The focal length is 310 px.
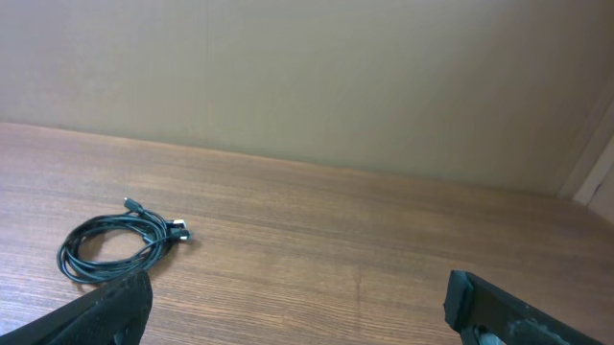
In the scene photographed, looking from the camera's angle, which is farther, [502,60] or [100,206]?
[502,60]

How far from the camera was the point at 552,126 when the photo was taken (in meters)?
0.583

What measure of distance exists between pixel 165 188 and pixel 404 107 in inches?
17.50

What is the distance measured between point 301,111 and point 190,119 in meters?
0.226

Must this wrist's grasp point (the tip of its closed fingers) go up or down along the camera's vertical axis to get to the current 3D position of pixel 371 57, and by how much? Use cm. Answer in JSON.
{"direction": "up", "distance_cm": 24.0}

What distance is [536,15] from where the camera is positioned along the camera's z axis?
508 millimetres

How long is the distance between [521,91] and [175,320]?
0.649 meters

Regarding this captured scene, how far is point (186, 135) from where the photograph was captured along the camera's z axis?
64.3 centimetres

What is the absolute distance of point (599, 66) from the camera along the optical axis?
53.4 centimetres

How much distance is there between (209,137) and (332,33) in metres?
0.315

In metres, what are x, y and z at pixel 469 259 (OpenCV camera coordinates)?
(0.221, 0.117, 0.412)

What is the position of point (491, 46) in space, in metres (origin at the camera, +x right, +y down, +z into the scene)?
(0.325, -0.217, 0.533)

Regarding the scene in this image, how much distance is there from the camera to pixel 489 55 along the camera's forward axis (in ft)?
1.768

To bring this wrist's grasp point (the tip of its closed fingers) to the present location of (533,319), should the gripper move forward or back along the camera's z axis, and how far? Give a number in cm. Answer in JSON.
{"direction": "back", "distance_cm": 3.0}

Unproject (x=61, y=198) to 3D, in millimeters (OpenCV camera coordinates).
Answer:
(-336, 38, 427)

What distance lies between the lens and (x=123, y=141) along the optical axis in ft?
2.038

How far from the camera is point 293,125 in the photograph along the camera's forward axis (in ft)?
2.029

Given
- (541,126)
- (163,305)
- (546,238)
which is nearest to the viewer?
(163,305)

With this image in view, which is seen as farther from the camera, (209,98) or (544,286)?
(209,98)

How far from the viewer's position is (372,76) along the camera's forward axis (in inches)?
22.36

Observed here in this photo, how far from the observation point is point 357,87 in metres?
0.579

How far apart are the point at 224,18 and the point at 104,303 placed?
567mm

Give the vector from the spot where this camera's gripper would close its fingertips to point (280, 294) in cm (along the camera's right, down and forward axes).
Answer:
(-2.4, 9.4, 22.9)

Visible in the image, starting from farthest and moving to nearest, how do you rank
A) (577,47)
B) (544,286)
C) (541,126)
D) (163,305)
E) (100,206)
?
(541,126), (577,47), (100,206), (544,286), (163,305)

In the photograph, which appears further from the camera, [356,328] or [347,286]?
[347,286]

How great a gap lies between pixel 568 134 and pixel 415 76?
319mm

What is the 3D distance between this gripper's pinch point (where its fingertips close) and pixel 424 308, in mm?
289
